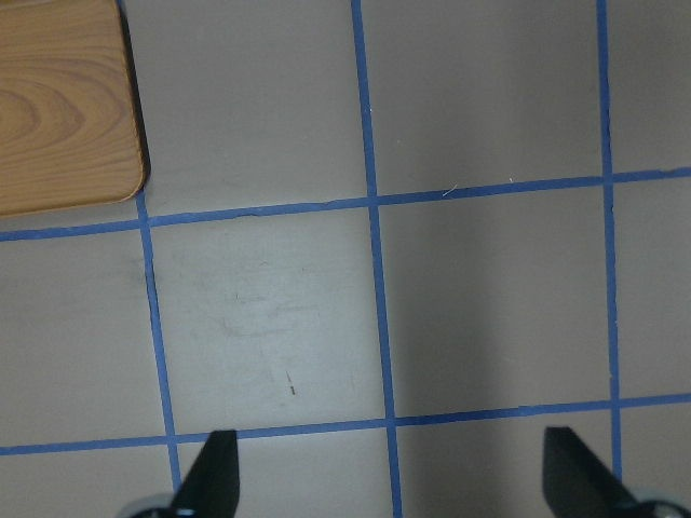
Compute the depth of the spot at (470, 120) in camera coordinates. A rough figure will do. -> 51 cm.
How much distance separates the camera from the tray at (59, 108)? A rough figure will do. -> 51 cm.
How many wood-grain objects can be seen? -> Just one.
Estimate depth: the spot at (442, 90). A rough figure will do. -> 51 cm.
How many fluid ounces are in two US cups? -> Two US cups hold 16 US fluid ounces.
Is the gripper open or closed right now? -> The gripper is open, with its two fingers well apart.
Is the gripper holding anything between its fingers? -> No, there is nothing between the gripper's fingers.
